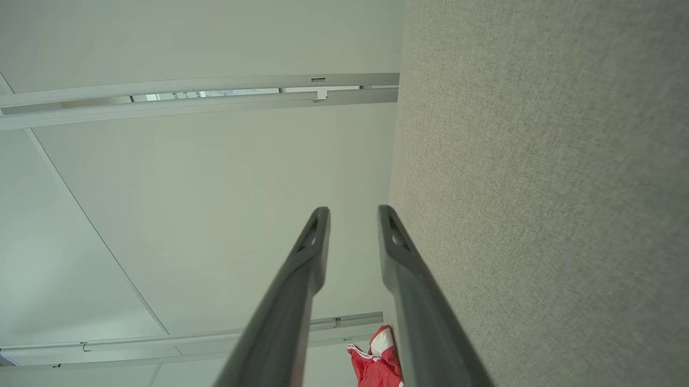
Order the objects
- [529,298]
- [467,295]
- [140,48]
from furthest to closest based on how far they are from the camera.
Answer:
[140,48], [467,295], [529,298]

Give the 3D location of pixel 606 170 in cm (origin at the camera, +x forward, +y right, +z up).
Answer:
(12.2, 12.5, 1.1)

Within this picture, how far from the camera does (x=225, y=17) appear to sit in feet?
1.971

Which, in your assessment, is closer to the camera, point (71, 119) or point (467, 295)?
point (467, 295)

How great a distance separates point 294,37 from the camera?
630 mm

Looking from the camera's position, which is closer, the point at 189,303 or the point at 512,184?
the point at 512,184

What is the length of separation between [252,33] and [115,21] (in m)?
0.315

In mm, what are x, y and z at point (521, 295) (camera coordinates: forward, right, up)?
(182, 123, -72)

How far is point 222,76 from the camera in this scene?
667 millimetres

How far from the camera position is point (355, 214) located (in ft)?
2.986

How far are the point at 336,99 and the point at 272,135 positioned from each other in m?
0.206

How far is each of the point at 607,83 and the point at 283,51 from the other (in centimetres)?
66.0

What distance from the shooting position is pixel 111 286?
985 mm

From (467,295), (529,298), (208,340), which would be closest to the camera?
(529,298)

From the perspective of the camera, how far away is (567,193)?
14.5cm

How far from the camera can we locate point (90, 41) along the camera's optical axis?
603mm

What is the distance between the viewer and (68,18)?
573mm

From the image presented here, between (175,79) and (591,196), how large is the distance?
0.823m

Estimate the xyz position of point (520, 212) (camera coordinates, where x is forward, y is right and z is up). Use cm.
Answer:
(18.1, 12.0, -1.4)

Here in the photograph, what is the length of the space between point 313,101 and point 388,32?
0.810 ft

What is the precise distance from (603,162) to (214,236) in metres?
0.992

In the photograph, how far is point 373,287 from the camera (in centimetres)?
111.7

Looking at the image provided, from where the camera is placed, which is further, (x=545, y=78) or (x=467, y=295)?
(x=467, y=295)
